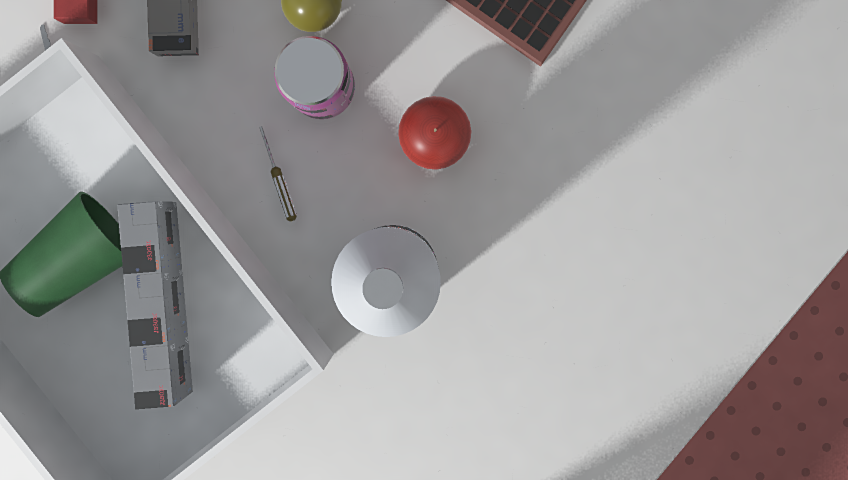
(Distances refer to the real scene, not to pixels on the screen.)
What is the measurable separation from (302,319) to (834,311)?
3.513 feet

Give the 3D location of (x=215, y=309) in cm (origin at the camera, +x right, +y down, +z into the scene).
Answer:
(-20.9, 7.0, 116.6)

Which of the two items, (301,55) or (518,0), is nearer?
(301,55)

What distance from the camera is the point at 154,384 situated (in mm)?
1078

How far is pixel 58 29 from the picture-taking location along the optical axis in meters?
1.16

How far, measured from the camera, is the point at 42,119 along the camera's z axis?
1.16 meters

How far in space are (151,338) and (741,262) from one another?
0.58 meters

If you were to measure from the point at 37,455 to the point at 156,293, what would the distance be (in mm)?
180

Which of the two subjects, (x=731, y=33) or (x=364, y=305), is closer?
(x=364, y=305)

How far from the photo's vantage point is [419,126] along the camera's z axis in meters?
1.10

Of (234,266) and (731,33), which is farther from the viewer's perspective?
(731,33)

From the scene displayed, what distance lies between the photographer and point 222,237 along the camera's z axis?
1066mm

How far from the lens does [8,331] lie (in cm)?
116.6

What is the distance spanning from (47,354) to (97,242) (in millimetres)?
157

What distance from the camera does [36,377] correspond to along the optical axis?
3.830 ft

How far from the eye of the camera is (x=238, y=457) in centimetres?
117.2

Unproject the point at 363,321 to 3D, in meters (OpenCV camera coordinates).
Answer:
(-0.048, 0.064, 0.918)
